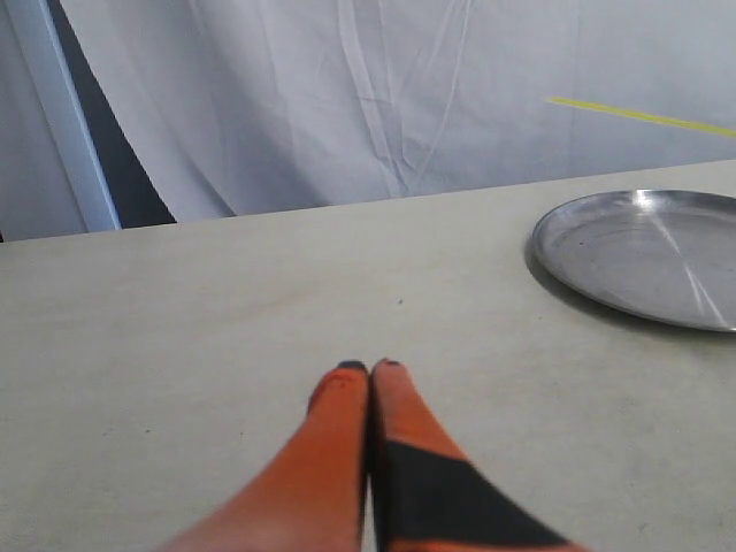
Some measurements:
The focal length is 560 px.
- I'd like the distance from the camera to the surface at <587, 56>. (Unit: millimeters)
- 752 mm
- Order the surface at <204, 81> and the surface at <381, 319> by distance to the camera: which is closest?
- the surface at <381, 319>
- The surface at <634, 316> or the surface at <332, 99>: which one is nearer the camera?
- the surface at <634, 316>
- Find the distance between the surface at <183, 192> and the camera. (Unit: millimeters)
- 796 mm
